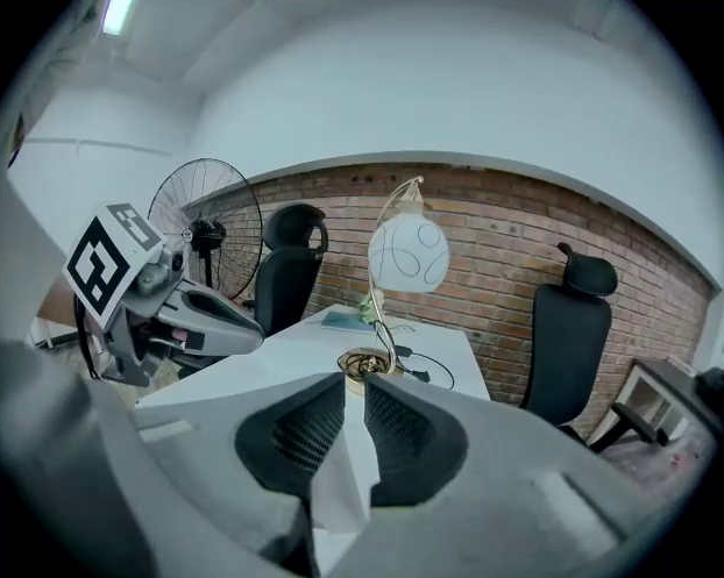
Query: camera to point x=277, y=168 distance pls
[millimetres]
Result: 793 millimetres
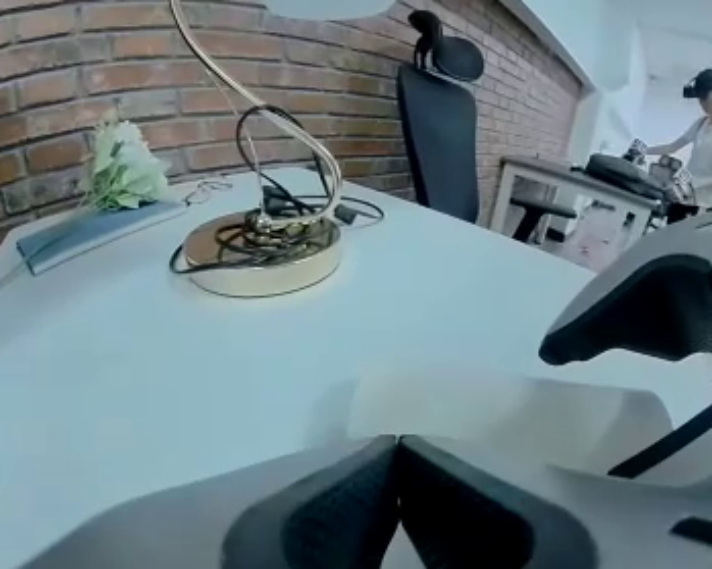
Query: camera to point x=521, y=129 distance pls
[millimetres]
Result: 1499 millimetres
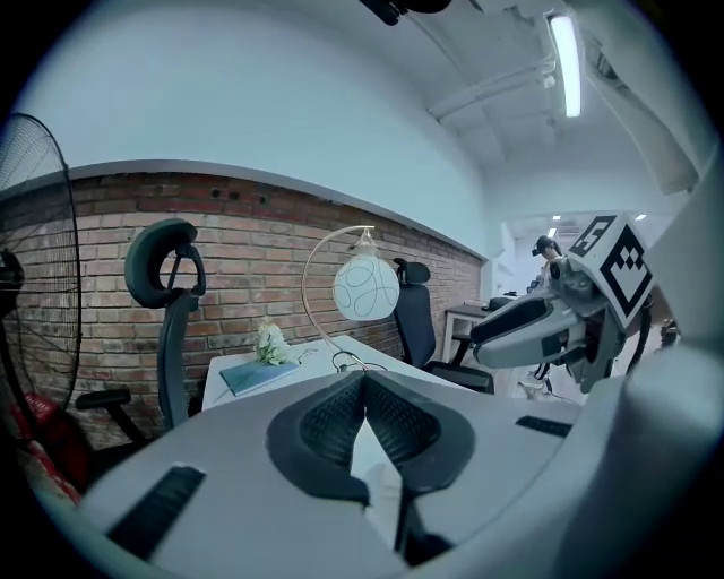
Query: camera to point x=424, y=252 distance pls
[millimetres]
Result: 1372 millimetres
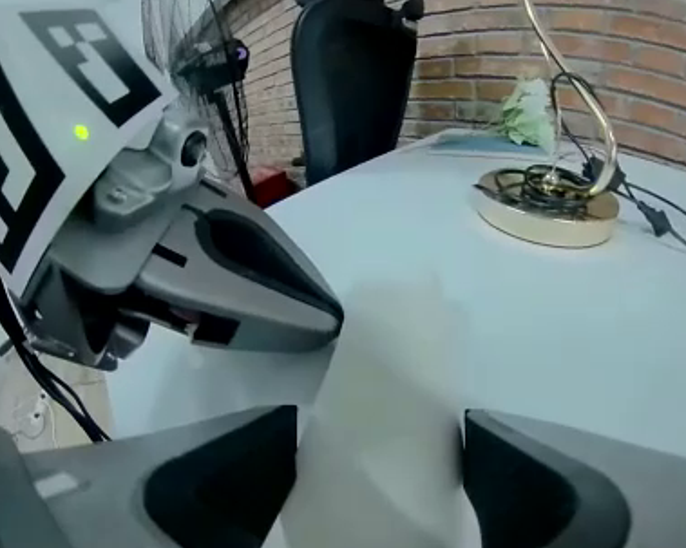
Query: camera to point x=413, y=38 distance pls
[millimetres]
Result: 483 millimetres
